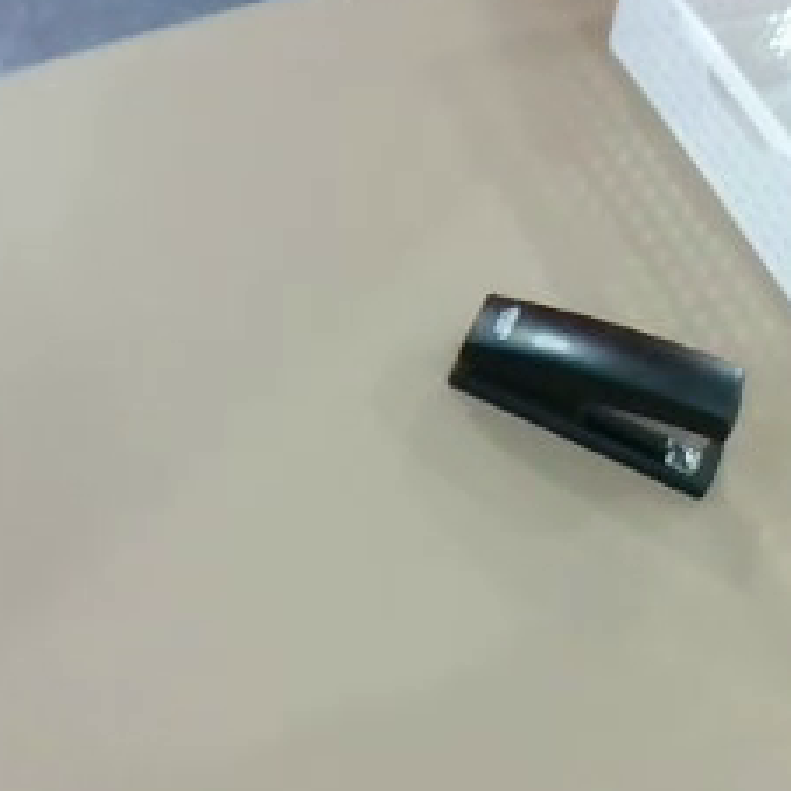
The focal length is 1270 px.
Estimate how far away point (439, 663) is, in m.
0.48
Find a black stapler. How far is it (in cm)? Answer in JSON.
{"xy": [628, 393], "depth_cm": 49.5}
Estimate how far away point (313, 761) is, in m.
0.46
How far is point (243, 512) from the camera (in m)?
0.50
